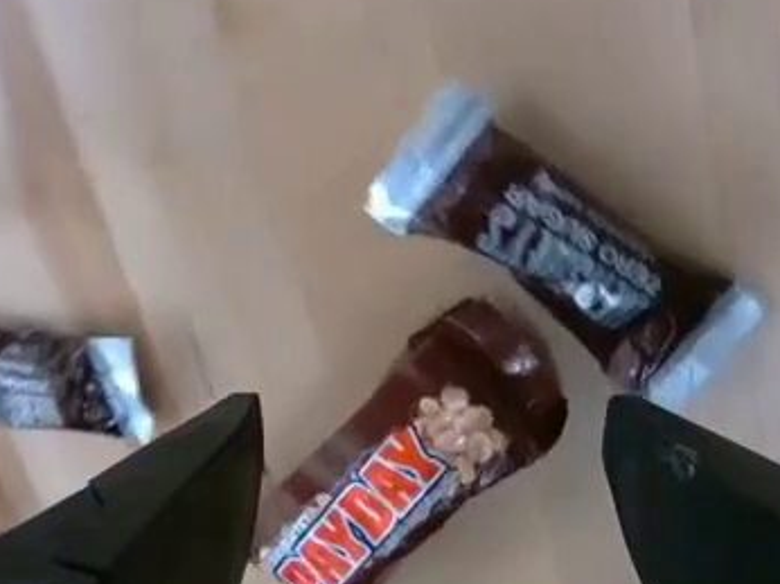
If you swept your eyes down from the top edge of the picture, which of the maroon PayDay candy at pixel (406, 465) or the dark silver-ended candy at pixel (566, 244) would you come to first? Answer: the dark silver-ended candy
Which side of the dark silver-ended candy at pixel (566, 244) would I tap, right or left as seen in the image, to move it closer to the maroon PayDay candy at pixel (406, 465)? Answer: right
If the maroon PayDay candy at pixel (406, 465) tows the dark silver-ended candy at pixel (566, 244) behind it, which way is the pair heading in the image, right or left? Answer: left
